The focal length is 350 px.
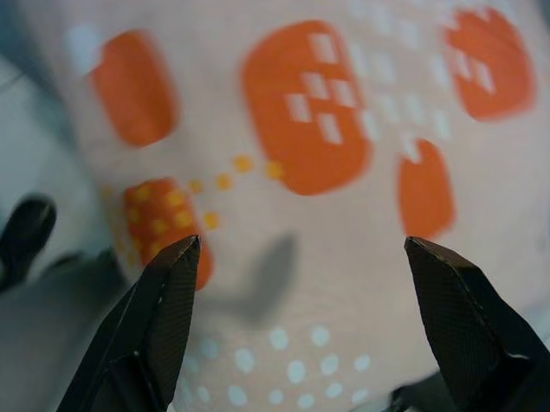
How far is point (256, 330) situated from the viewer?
7.04 inches

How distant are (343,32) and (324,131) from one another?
4.7cm

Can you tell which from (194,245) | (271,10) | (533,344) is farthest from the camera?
(271,10)

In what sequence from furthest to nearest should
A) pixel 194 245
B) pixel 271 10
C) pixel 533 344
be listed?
pixel 271 10 → pixel 194 245 → pixel 533 344

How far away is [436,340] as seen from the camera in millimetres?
92

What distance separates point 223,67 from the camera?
0.510ft

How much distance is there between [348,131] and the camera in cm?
16.5

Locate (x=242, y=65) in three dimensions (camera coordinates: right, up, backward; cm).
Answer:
(-1.4, 6.3, -15.6)

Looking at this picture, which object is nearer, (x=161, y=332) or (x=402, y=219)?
(x=161, y=332)

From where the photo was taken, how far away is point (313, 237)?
6.79 inches

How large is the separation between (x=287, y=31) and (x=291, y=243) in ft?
0.319

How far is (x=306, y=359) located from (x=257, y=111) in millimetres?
129

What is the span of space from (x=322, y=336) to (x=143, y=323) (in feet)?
0.435

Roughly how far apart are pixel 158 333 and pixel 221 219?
0.092 metres

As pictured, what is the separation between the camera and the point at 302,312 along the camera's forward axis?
18.1 cm

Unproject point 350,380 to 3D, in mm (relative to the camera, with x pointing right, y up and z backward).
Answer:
(43, -98, -199)

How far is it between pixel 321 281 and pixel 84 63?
0.513 feet

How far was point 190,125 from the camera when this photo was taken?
0.159 metres

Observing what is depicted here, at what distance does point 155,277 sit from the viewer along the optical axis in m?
0.083

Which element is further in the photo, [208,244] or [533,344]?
[208,244]

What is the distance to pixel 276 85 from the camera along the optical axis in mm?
158

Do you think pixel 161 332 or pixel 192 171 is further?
pixel 192 171

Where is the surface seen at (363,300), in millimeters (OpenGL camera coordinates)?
(46, -50, -185)
